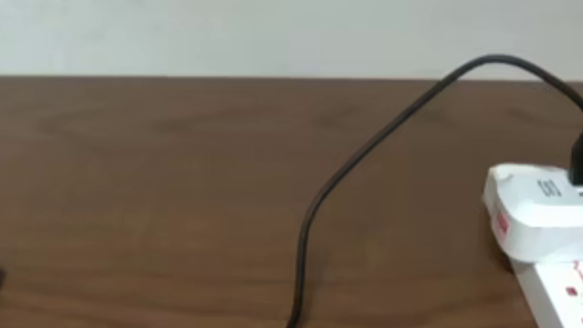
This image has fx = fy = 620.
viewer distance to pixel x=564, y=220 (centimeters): 31.6
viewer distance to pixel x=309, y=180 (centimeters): 45.0
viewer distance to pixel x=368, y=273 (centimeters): 36.1
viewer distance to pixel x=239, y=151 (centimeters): 48.7
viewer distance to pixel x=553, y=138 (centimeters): 50.2
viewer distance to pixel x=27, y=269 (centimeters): 36.6
